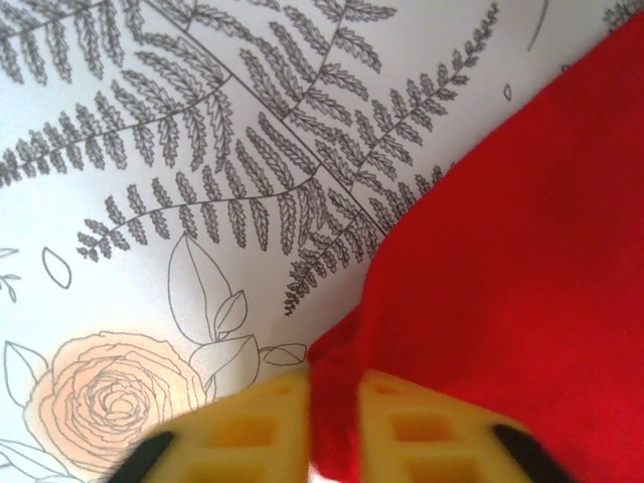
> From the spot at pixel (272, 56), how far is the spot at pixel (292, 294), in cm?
5.0 cm
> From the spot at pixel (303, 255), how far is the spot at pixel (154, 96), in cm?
4.4 cm
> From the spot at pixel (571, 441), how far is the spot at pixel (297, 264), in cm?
8.6 cm
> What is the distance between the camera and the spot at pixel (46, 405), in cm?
8.9 cm
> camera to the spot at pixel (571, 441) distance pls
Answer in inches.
4.0 in
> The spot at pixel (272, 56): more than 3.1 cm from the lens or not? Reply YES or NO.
YES
